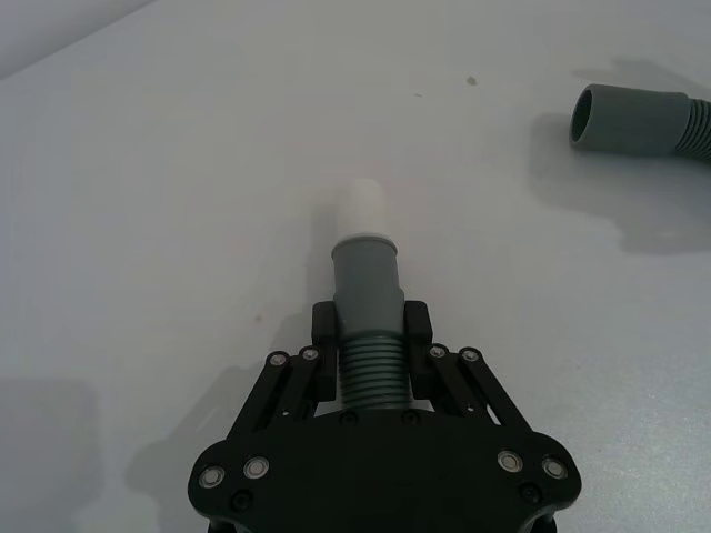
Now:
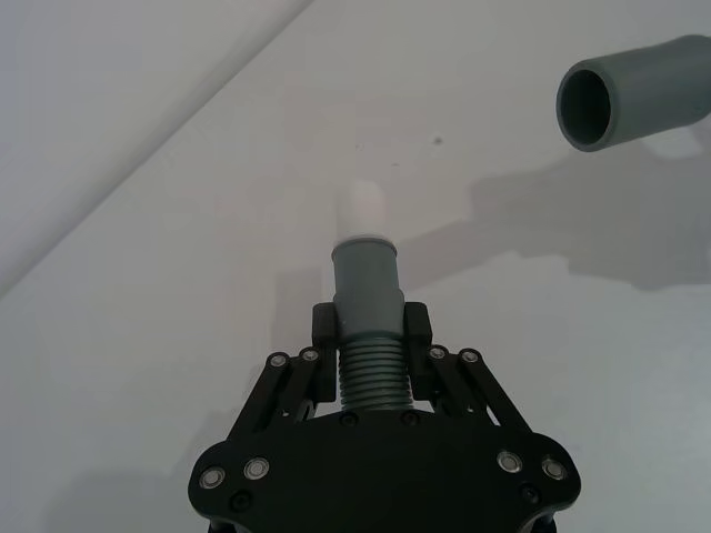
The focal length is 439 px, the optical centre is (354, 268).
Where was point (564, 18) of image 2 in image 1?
out of view
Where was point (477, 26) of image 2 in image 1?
out of view
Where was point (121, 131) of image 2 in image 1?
out of view
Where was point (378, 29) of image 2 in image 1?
out of view
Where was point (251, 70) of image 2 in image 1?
out of view
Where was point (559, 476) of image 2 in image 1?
on the gripper
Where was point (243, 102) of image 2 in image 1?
out of view
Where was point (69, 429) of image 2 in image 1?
out of view
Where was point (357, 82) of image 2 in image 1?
out of view
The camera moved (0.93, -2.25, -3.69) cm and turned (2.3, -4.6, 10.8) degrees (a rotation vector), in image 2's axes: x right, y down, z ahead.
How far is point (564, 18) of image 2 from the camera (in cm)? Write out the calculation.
Same point in image 1: out of view, so can't triangulate
Estimated depth ≈ 28.4 cm
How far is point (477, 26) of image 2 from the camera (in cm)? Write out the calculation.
Same point in image 1: out of view, so can't triangulate
Estimated depth ≈ 28.0 cm
